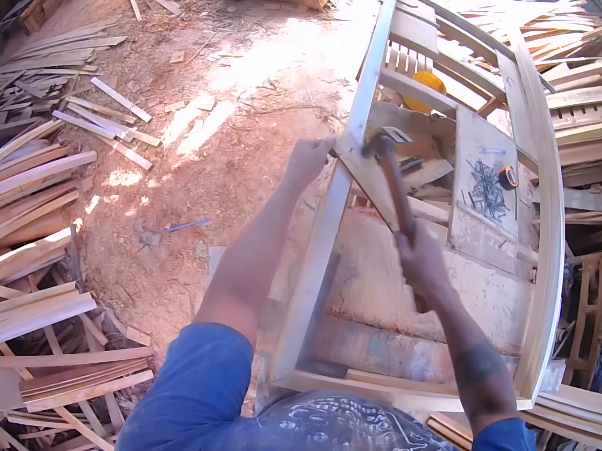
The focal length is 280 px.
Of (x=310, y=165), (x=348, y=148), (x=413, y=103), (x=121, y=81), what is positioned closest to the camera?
(x=310, y=165)

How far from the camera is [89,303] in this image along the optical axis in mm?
1019

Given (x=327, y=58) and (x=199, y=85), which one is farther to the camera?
(x=327, y=58)

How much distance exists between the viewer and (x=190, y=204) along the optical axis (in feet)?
4.460

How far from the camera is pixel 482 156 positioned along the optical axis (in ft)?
2.420

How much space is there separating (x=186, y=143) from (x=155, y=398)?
1.500 meters

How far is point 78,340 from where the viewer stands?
101.3 cm

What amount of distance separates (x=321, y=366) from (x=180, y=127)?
1491mm

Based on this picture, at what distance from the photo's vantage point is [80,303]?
0.955 m

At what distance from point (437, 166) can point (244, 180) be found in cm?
96.9

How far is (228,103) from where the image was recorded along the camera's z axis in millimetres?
1546

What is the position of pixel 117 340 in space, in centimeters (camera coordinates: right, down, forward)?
(-97.2, 58.5, 111.6)

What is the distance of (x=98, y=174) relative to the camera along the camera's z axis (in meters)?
1.252

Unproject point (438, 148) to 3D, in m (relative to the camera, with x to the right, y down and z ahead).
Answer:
(0.600, -0.349, 1.067)

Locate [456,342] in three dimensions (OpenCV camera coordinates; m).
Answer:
(0.227, 0.167, 0.328)

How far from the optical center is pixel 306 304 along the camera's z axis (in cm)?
45.3

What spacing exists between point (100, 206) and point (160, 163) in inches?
16.57

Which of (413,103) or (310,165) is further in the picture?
(413,103)

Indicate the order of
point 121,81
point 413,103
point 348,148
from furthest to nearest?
1. point 121,81
2. point 413,103
3. point 348,148

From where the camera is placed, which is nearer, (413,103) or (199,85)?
(413,103)

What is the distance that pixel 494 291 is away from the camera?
635 mm

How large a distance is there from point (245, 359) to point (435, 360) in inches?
20.17

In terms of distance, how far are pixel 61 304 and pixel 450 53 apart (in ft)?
11.263
